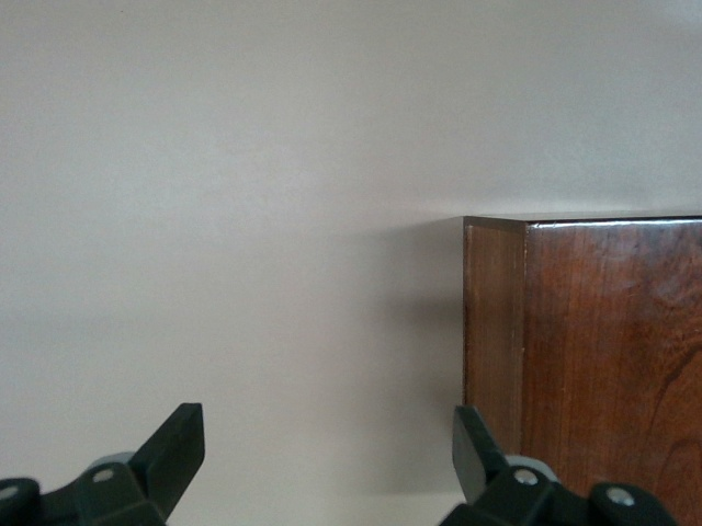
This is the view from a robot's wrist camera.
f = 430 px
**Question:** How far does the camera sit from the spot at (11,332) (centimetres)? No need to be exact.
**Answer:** 60 centimetres or so.

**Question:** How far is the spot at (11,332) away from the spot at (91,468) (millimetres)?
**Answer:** Best guess: 648 millimetres.

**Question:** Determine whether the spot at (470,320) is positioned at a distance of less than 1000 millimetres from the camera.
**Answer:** yes

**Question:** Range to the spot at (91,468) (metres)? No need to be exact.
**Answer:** 0.11 metres.

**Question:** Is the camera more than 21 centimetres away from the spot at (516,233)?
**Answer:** yes

